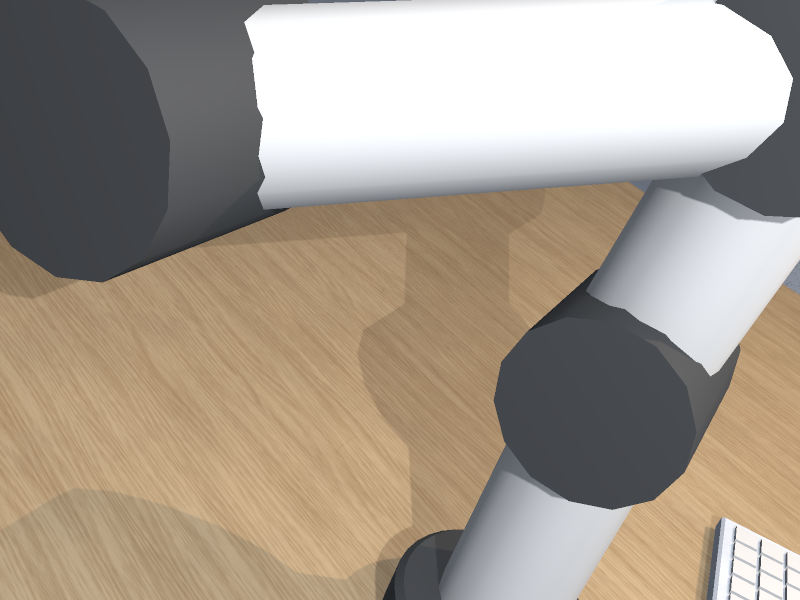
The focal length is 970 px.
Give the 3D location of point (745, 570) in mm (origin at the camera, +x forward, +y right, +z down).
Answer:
(648, 232, 182)

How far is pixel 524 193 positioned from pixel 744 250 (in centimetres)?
79.2

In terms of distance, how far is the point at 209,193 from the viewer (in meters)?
0.283

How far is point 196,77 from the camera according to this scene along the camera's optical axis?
0.891 ft

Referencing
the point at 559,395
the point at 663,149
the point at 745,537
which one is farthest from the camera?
the point at 745,537

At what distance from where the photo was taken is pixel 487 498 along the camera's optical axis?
1.582 feet

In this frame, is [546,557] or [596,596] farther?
[596,596]

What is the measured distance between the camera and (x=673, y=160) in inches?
13.36

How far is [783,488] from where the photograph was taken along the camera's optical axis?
2.576 ft

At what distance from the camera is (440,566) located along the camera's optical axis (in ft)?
1.750

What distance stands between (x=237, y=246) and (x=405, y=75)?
546 millimetres

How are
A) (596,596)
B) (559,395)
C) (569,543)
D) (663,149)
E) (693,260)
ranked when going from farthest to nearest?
(596,596) > (569,543) > (559,395) > (693,260) > (663,149)

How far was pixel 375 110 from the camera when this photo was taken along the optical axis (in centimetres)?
30.2

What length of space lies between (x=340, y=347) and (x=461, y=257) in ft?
0.799

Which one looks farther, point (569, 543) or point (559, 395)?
point (569, 543)

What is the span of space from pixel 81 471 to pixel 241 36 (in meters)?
0.343

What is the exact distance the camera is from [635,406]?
1.301 feet

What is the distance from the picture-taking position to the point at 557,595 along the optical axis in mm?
476

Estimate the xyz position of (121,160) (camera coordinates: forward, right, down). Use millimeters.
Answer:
(271, -78, -39)

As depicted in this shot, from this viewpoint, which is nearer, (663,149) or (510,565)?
(663,149)

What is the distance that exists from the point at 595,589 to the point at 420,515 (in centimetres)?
12.0

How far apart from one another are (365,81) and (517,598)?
0.285 metres

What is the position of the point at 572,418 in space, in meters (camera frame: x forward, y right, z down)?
(0.412, 0.074, 0.051)
